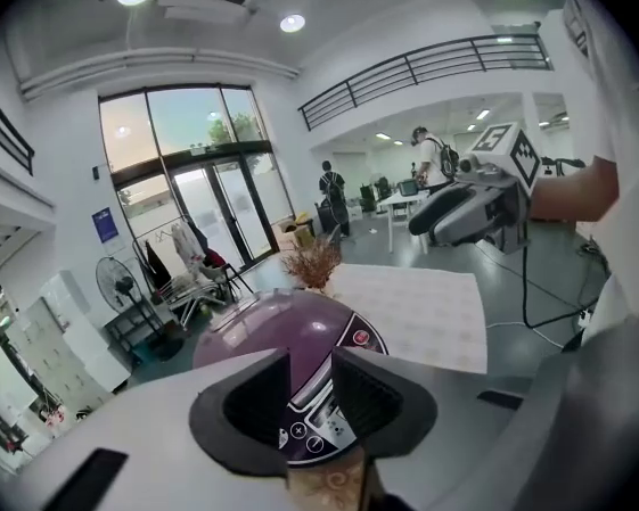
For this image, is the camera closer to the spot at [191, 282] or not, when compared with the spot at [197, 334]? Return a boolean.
false
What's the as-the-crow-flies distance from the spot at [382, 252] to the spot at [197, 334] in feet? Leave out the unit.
9.7
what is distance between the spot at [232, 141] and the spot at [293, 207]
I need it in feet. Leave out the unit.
7.4
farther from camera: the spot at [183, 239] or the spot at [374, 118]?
spot at [374, 118]
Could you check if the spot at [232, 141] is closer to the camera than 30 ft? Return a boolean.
true
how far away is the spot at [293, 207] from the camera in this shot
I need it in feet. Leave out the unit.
15.2
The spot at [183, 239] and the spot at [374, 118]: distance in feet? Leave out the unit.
15.6
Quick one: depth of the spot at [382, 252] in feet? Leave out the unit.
8.7
